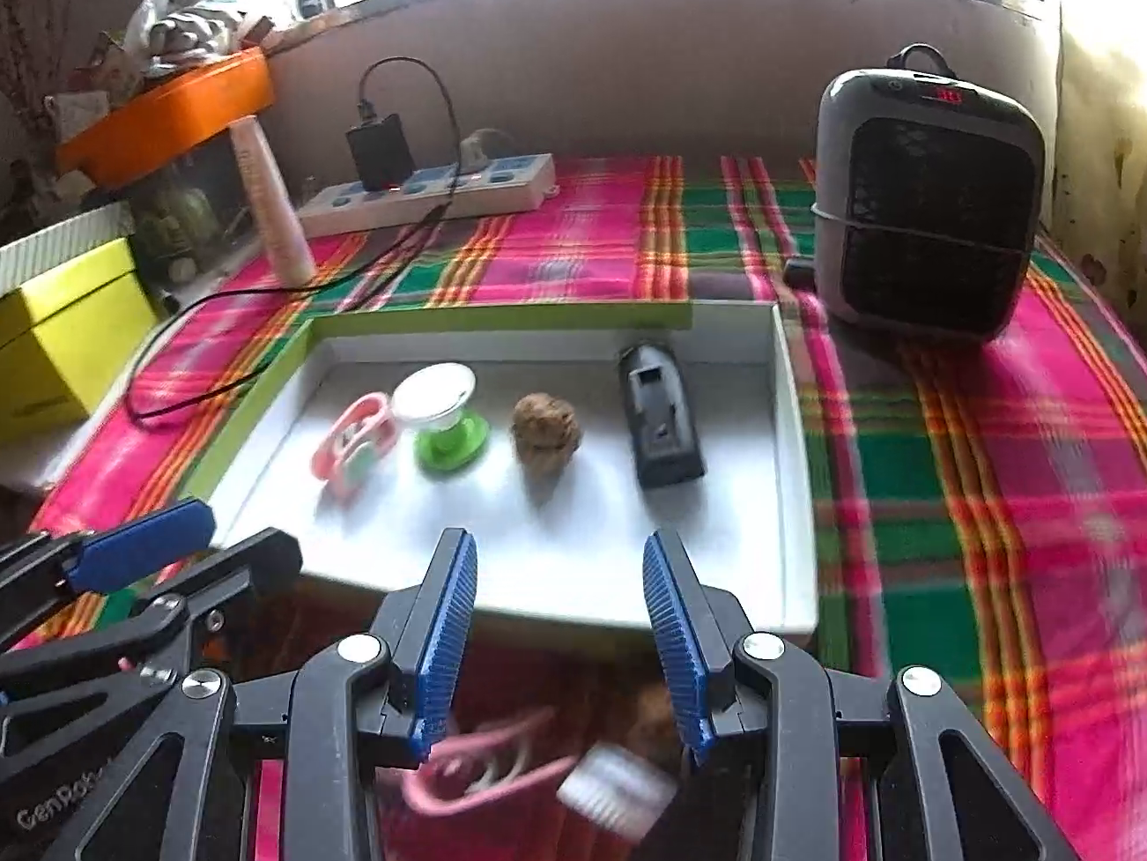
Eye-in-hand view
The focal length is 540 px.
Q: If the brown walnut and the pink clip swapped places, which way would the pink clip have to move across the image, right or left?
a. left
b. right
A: b
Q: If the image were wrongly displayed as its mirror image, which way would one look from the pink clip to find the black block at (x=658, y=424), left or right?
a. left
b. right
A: a
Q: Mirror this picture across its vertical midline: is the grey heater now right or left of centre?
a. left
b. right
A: a
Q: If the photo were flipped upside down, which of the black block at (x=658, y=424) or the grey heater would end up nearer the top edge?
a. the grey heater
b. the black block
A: b
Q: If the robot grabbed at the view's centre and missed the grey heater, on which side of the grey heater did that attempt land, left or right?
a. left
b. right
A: a
